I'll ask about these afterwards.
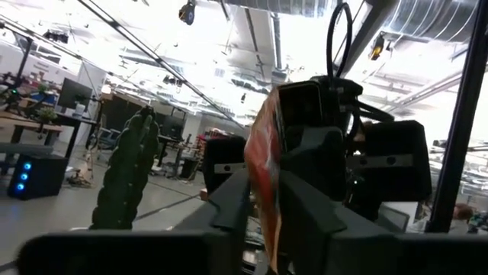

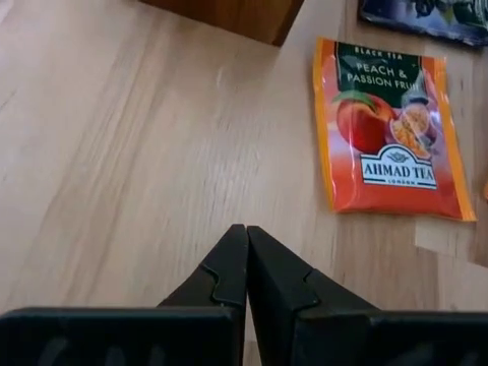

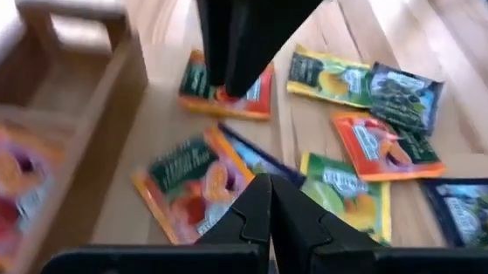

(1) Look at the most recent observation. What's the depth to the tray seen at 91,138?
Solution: Roughly 0.16 meters
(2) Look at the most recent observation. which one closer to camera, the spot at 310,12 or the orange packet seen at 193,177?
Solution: The spot at 310,12
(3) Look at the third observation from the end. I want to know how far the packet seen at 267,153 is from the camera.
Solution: Roughly 0.10 meters
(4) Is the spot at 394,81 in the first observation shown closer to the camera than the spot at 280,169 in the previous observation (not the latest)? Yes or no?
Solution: No
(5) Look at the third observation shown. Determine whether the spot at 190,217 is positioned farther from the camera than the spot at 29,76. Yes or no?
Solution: No
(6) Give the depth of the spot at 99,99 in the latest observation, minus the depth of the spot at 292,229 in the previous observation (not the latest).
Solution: 0.04 meters
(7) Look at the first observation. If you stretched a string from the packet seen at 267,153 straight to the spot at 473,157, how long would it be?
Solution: Roughly 5.17 meters
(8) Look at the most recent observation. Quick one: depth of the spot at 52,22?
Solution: Roughly 0.20 meters
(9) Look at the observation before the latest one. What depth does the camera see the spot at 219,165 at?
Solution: Roughly 0.12 meters
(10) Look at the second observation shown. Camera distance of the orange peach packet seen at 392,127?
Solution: Roughly 0.14 meters
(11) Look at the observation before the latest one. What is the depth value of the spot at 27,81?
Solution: Roughly 0.12 meters
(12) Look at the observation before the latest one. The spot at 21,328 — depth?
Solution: Roughly 0.03 meters
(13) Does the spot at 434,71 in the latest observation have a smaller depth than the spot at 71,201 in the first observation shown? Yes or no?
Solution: Yes
